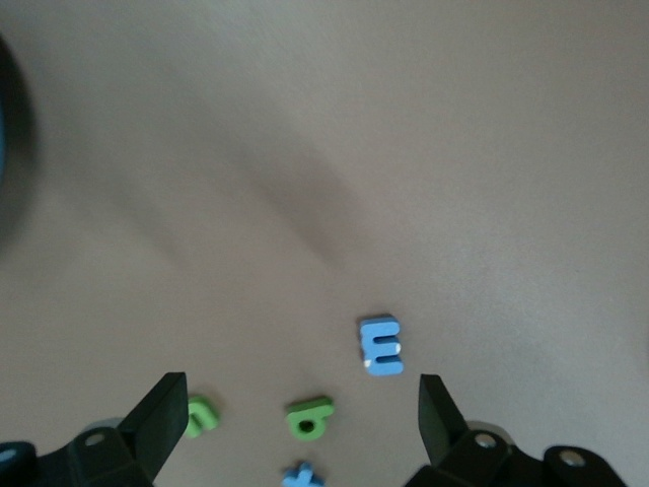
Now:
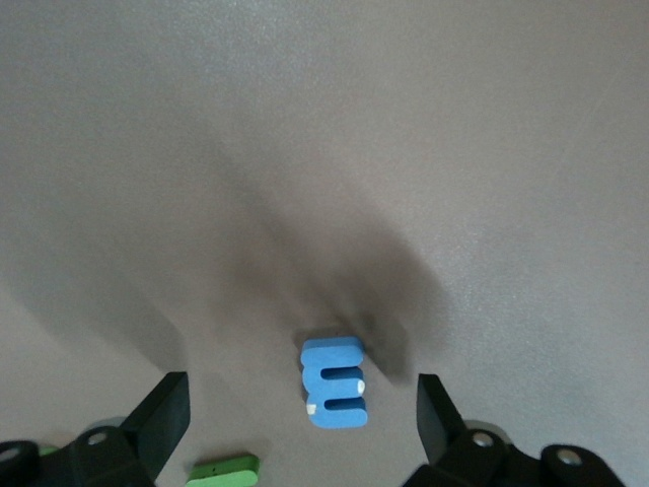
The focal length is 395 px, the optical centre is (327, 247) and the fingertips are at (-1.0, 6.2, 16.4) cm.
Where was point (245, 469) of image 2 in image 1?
[326, 404]
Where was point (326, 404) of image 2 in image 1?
[376, 359]
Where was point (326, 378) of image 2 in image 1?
[376, 343]
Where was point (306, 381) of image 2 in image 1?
[364, 346]
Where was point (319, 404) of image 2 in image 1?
[372, 360]
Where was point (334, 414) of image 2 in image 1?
[381, 366]
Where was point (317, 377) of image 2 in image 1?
[371, 343]
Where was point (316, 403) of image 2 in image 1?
[370, 359]
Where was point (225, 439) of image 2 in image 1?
[309, 387]
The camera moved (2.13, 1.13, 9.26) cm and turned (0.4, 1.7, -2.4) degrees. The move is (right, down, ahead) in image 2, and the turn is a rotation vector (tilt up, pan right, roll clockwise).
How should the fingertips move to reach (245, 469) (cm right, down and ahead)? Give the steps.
Same point in image 1: (326, 404)
Lens distortion: small
Corrected for the turn = (326, 404) rotated by (-0.4, -1.7, 2.4) degrees = (308, 407)
Shift in x = 308 - 245 = 63 px
Pixels from centre = 308 - 327 = -19 px
Depth = (focal length * move right - pixels from centre * move ahead) / shift = (395 * 2.13 - (-19) * 9.26) / 63 = (841.35 - (-175.94)) / 63 = 1017.29 / 63 = 16.1 cm
Right of the camera = (x - centre x) * depth / focal length = (245 - 327) * 16.1 / 395 = -3.3 cm
Down from the camera = (y - centre y) * depth / focal length = (469 - 247) * 16.1 / 395 = 9.0 cm
Offset = (right, down, depth) - fingertips = (-3.3, 9.0, 16.1) - (-1.0, 6.2, 16.4) = (-2.3, 2.8, -0.3) cm
Would the fingertips close on that exact spot? no
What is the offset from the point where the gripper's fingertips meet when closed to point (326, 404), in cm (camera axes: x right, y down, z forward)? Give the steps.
Same point in image 1: (376, 359)
Lens distortion: small
Corrected for the turn = (376, 359) rotated by (-0.4, -1.7, 2.4) degrees = (359, 363)
Shift in y = 363 - 404 = -41 px
Pixels from centre = 363 - 247 = 116 px
Depth = (focal length * move down - pixels from centre * move ahead) / shift = (395 * 1.13 - 116 * 9.26) / (-41) = (446.35 - 1074.16) / (-41) = -627.81 / (-41) = 15.3 cm
Right of the camera = (x - centre x) * depth / focal length = (326 - 327) * 15.3 / 395 = 0.0 cm
Down from the camera = (y - centre y) * depth / focal length = (404 - 247) * 15.3 / 395 = 6.1 cm
Offset = (right, down, depth) - fingertips = (0.0, 6.1, 15.3) - (-1.0, 6.2, 16.4) = (1.0, -0.1, -1.1) cm
Would the fingertips close on that exact spot? yes
